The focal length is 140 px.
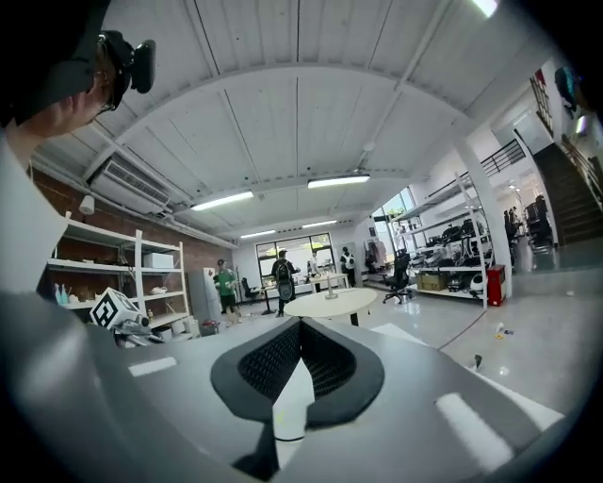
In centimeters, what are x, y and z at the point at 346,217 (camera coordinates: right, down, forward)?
(164.7, -105.1, 518.5)

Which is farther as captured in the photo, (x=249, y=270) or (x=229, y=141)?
(x=249, y=270)

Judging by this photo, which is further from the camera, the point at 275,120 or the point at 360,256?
the point at 360,256

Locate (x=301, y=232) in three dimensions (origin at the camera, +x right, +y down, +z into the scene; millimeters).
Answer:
(-25, -478, 5315)

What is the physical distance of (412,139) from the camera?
1.759m

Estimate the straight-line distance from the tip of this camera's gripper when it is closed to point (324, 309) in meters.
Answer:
1.176

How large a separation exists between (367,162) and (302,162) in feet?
4.282

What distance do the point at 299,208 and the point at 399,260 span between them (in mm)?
2895

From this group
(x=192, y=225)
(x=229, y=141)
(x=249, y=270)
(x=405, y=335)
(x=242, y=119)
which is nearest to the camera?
(x=405, y=335)

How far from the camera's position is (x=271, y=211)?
389.6 cm

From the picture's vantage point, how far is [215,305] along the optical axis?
3.167 meters

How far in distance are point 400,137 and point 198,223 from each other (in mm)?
4994

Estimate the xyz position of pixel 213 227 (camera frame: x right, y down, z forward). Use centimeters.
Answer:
(-278.4, -54.6, 399.6)

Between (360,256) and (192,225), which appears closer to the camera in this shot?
(192,225)

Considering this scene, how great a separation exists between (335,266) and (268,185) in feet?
12.795

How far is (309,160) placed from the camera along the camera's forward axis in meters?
2.204

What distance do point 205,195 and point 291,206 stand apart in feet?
6.930

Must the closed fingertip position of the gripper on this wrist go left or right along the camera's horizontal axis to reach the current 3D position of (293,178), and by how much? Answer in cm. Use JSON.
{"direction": "left", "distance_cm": 16.9}

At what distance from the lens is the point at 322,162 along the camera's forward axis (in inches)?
90.38

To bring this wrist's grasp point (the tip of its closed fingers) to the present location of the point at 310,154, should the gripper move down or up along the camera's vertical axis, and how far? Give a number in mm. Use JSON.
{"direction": "up", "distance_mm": 1511}

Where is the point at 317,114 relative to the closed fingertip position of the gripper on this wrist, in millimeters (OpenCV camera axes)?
(193, -1642, 1257)

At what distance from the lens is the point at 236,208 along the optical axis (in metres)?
3.271

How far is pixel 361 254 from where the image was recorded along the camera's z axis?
542.8 centimetres

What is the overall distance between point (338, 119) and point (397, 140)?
1.209 metres

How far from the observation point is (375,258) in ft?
17.825

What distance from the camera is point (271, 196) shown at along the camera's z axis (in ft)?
10.212

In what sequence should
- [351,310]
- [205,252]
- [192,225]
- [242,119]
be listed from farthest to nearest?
[205,252] > [192,225] > [242,119] > [351,310]
